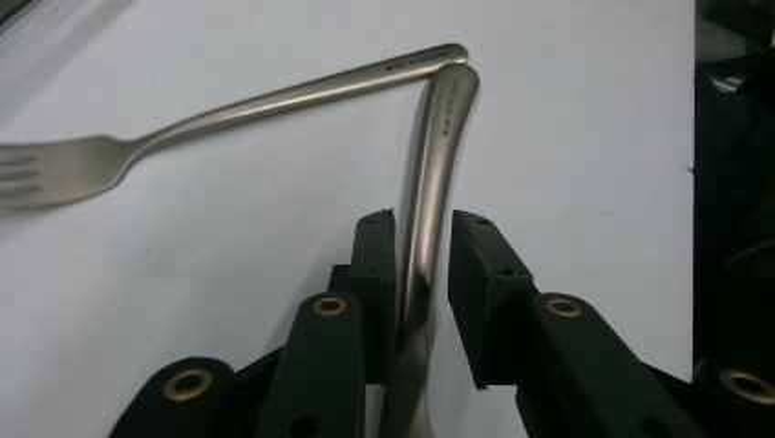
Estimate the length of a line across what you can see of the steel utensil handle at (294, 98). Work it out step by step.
True size ≈ 12.6 cm
Edge pixels: (141, 142), (466, 51)
Size in pixels = √((466 − 141)² + (142 − 51)²) = 337 px
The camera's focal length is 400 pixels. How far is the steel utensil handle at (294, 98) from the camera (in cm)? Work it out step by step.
Distance from the camera = focal length × true size ÷ size in pixels = 400 × 12.6 ÷ 337 = 15.0 cm
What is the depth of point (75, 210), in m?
0.122
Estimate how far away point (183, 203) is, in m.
0.126
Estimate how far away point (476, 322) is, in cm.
7.8
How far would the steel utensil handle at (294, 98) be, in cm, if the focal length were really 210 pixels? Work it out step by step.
Distance from the camera = focal length × true size ÷ size in pixels = 210 × 12.6 ÷ 337 = 7.9 cm
